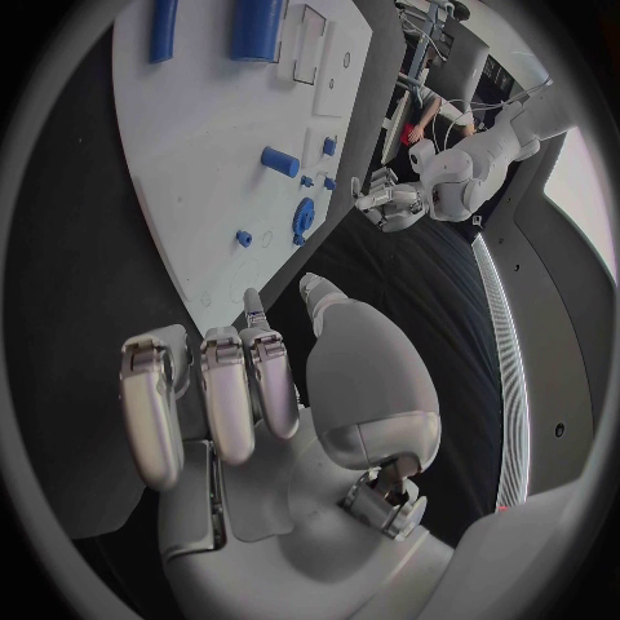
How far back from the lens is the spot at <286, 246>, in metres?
about 0.312 m
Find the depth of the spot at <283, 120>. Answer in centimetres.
about 14.7 cm
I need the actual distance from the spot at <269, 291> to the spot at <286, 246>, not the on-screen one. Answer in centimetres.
about 8.8 cm
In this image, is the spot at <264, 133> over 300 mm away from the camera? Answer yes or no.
no
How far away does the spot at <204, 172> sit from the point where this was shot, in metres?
about 0.103 m
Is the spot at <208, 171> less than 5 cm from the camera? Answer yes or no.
no
